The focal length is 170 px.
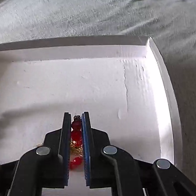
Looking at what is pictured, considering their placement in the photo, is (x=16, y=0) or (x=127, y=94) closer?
(x=127, y=94)

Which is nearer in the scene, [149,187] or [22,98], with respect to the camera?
[149,187]

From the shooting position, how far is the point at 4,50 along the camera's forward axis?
0.768 feet

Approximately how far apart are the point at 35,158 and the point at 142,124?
0.408ft

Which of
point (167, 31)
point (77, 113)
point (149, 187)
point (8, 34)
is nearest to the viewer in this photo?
point (149, 187)

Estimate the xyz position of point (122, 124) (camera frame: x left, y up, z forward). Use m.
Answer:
(-0.026, -0.027, 0.173)

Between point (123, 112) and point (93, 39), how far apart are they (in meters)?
0.105

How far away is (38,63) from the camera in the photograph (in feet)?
0.790

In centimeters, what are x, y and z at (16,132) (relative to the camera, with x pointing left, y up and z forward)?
(8.9, -4.1, 17.1)

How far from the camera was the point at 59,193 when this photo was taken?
131 mm

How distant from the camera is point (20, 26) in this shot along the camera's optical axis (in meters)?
0.336

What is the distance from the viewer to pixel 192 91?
0.195 meters

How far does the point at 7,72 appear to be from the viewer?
236 millimetres

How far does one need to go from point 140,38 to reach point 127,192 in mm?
195

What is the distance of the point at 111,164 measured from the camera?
0.075 metres

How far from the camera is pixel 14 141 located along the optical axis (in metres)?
0.164

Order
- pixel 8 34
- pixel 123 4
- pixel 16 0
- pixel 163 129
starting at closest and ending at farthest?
pixel 163 129, pixel 8 34, pixel 123 4, pixel 16 0

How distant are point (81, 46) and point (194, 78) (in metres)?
0.165

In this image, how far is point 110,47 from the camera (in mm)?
221

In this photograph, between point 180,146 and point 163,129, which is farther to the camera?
point 163,129

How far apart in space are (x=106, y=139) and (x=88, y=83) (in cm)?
12.5

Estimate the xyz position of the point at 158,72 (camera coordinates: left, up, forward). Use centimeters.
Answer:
(-6.8, 2.7, 17.9)

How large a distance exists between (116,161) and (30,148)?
11.8 centimetres
